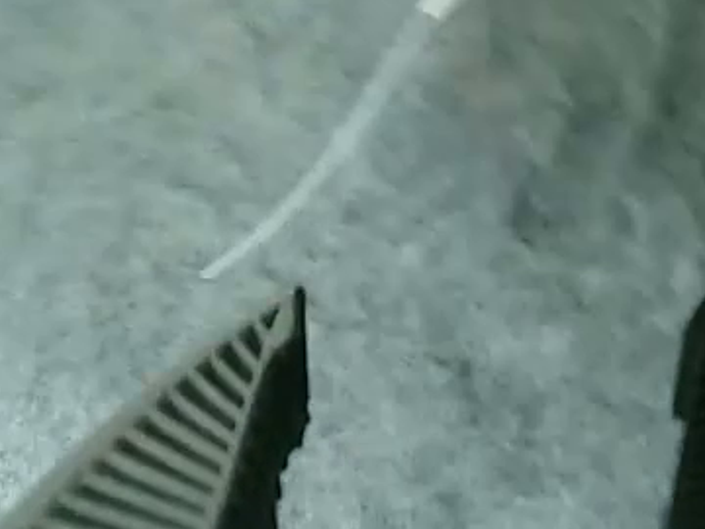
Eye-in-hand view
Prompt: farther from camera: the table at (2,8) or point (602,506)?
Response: the table at (2,8)

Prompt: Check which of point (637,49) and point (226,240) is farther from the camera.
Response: point (226,240)

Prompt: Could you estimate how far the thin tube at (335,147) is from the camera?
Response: 0.239 m

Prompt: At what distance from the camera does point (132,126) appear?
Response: 0.260 m

